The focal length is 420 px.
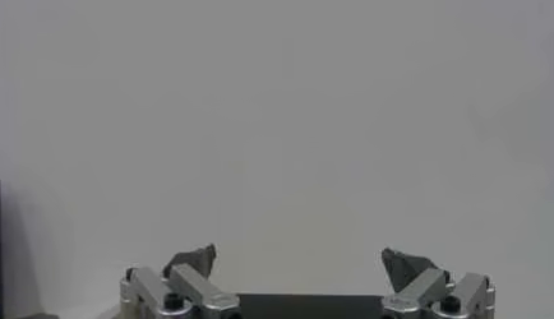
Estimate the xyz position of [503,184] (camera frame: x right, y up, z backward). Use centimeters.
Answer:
(34.0, -3.7, -62.1)

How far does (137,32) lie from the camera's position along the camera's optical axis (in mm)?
718

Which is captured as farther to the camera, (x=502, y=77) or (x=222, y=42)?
(x=222, y=42)

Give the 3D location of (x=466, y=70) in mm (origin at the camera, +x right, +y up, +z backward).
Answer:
(287, 134, -625)

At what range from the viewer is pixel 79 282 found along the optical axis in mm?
752

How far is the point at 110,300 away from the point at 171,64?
16.64 inches

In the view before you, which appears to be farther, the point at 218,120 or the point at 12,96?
the point at 12,96

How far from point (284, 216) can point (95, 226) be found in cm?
33.8

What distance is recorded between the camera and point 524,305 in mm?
622

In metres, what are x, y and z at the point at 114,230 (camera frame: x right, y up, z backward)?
(-0.283, -0.123, -0.737)

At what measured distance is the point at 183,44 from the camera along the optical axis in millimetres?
704

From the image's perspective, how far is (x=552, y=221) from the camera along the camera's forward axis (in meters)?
0.611

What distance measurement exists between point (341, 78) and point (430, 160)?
7.36 inches

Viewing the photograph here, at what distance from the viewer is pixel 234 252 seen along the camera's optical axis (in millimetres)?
699

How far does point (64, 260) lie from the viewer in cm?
75.6

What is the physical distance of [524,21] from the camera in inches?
23.91

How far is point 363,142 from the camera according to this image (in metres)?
0.656

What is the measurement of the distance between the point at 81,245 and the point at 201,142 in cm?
28.9

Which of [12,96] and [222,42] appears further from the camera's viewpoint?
[12,96]

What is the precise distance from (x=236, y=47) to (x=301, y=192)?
0.847 feet

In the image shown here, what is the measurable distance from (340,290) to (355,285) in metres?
0.026
